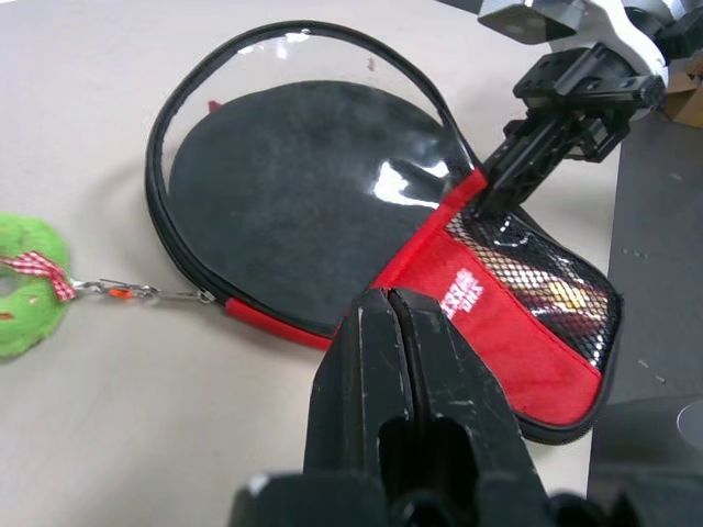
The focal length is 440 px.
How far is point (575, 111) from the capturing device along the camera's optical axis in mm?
224

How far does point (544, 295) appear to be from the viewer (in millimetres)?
235

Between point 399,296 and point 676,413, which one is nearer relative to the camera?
point 399,296

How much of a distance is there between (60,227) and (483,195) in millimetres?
243

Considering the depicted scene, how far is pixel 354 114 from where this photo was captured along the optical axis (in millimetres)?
271

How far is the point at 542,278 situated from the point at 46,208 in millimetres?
290

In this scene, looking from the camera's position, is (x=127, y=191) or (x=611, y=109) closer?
(x=611, y=109)

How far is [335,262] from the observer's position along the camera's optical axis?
217mm

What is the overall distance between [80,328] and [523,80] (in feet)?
0.871

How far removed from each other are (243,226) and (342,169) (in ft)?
0.228

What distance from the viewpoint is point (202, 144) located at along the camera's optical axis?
9.81 inches

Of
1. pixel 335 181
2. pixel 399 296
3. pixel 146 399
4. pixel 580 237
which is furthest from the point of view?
pixel 580 237

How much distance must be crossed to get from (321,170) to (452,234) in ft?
0.275

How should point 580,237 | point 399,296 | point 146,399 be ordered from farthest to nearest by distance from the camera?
point 580,237 > point 146,399 > point 399,296

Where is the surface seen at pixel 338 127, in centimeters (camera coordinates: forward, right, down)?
(26.7, -0.9, -8.5)

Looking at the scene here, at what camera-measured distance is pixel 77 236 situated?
0.807 ft

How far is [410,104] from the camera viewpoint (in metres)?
0.282

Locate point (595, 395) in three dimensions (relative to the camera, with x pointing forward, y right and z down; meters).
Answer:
(0.199, 0.111, 0.059)

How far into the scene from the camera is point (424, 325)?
0.075 meters

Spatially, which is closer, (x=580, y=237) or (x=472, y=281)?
(x=472, y=281)

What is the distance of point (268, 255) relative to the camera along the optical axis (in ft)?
0.716

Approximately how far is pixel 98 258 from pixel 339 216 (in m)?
0.134

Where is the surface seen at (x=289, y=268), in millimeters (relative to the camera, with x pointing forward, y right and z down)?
(213, -31, 1)
